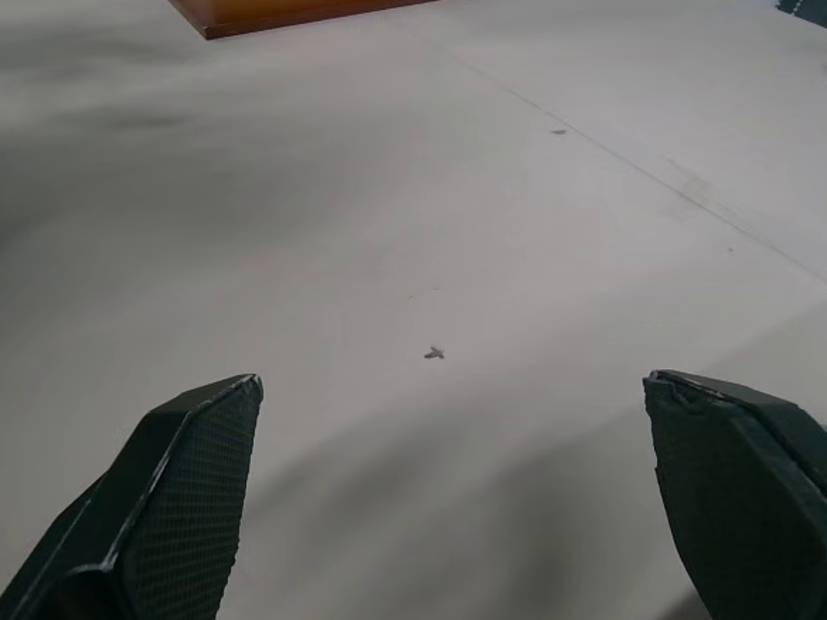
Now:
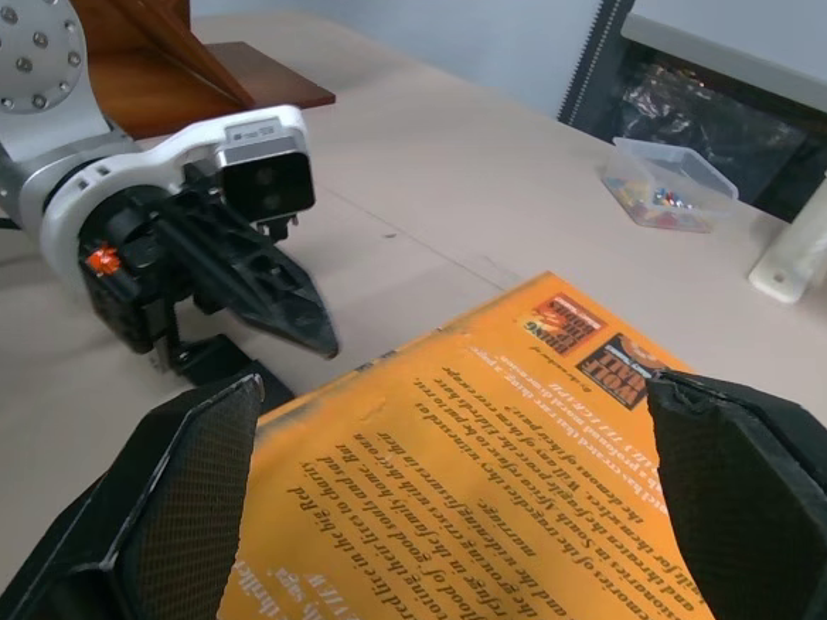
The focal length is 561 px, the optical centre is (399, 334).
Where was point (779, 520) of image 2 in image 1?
on the gripper
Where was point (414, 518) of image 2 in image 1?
moved
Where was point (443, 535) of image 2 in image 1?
moved
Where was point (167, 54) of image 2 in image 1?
out of view
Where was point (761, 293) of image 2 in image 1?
out of view
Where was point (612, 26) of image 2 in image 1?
out of view
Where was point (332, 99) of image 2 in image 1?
out of view
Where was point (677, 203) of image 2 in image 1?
out of view
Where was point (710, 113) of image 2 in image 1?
out of view
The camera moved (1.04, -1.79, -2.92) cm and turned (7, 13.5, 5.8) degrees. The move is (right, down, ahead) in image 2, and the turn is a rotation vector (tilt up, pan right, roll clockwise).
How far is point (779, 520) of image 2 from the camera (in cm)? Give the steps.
In image 1: it moves with the camera, so can't triangulate
Estimated depth ≈ 6.4 cm
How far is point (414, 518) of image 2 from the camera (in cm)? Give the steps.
In image 1: it moved, so can't triangulate
Estimated depth ≈ 19.3 cm
